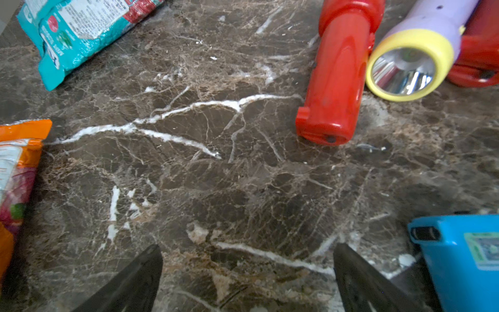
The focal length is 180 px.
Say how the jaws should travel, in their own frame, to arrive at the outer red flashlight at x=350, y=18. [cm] Approximately 7.4 cm right, 11.3 cm up and 9.0 cm forward.
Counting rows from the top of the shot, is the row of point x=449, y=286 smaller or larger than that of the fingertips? The row number is larger for point x=449, y=286.
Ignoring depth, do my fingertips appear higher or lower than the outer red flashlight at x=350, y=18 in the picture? In the picture, the fingertips appear lower than the outer red flashlight at x=350, y=18.
